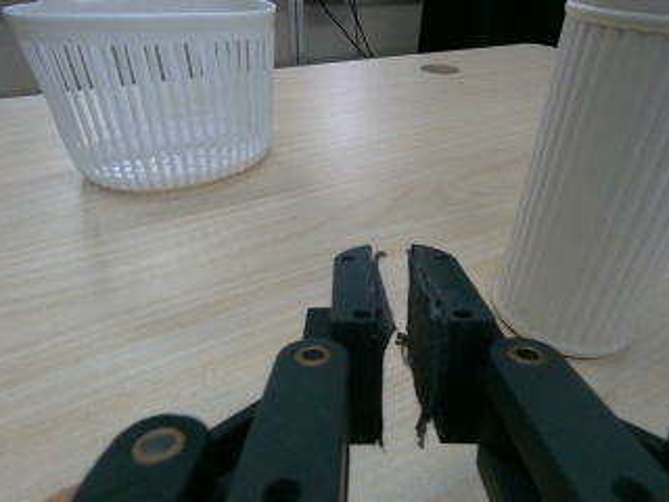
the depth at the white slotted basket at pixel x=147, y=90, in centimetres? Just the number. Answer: 24.5
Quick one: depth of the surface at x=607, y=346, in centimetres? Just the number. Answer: 17.2
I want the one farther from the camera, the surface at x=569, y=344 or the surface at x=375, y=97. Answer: surface at x=375, y=97
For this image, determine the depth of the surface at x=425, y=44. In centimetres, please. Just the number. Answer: 144.4
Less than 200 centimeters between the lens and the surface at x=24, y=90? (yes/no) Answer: Yes.
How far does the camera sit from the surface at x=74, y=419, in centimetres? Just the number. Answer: 15.2
